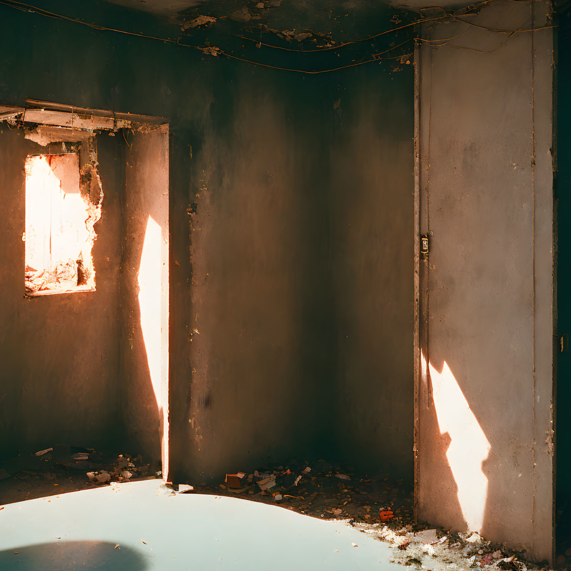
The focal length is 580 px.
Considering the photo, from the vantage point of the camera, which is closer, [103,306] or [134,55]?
[134,55]

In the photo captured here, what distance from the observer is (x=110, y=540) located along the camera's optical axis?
10.8ft

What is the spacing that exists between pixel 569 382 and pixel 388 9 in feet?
8.15

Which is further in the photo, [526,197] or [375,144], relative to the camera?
[375,144]

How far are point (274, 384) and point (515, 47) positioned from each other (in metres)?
2.69

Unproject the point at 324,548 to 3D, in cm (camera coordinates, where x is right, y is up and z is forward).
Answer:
(22, -146, 323)

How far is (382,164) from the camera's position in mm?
4160

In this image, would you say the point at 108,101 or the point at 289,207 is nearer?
the point at 108,101

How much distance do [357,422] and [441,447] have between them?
3.37 feet

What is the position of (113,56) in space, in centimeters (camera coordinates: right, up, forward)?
(-108, 144, 365)

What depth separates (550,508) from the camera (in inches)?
120

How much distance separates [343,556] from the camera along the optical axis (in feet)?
10.3

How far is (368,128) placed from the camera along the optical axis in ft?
13.9

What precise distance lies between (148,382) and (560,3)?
3.57m

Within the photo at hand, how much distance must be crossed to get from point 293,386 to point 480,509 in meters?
1.62

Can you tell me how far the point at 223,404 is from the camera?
4.15 m

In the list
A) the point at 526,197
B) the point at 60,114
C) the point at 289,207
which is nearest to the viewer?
the point at 526,197

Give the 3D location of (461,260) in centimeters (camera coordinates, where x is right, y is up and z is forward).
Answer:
(101, 14, 336)

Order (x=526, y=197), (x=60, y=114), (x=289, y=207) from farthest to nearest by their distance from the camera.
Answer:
(x=289, y=207) → (x=60, y=114) → (x=526, y=197)

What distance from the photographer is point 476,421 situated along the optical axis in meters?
3.31

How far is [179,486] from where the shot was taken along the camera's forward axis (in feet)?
13.1

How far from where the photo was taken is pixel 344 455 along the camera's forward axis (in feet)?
14.8

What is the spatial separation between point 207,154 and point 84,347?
187 centimetres
